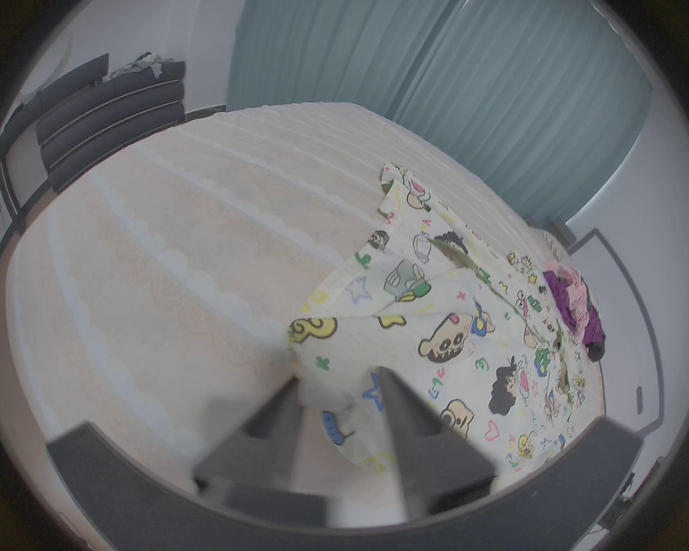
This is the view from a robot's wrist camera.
[request] What is the true 3D distance from the spot at pixel (406, 164) to the spot at pixel (261, 288)?
Options: 0.43m | 0.25m
[reply] 0.43m
[request] camera to the spot at pixel (210, 279) distance pls
Options: 0.22m | 0.15m | 0.11m | 0.31m
[reply] 0.11m
[request] Of the two, the spot at pixel (345, 365) and the spot at pixel (406, 164), which is closest to the camera?
Options: the spot at pixel (345, 365) | the spot at pixel (406, 164)
[reply] the spot at pixel (345, 365)
[request] Distance from the spot at pixel (317, 113) to the spot at pixel (345, 161)?
Options: 0.18m | 0.35m
[reply] 0.35m
[request] In this picture, how far from the camera is the spot at pixel (261, 288)?
Options: 0.07m | 0.12m
[reply] 0.12m
[request] Give me the depth of the spot at pixel (237, 391).
Options: 0.05m | 0.08m | 0.03m | 0.13m
[reply] 0.08m
[request] Say the depth of the spot at pixel (345, 161).
Options: 0.15m | 0.27m
[reply] 0.27m
